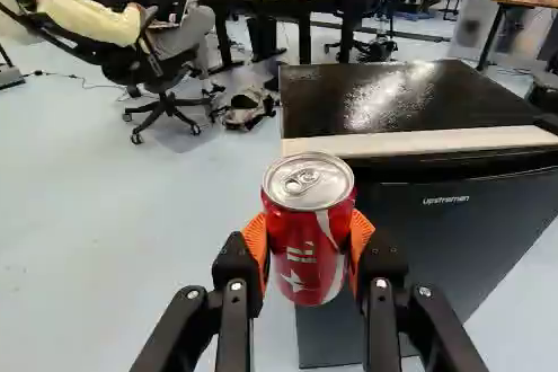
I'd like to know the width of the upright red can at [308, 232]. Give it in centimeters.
About 5.0 centimeters across.
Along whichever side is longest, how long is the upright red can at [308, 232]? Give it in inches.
About 4.4 inches.
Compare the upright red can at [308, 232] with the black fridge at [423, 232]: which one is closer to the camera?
The upright red can, it seems.
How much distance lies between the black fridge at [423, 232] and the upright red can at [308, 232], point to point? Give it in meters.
I'd say 0.347 meters.
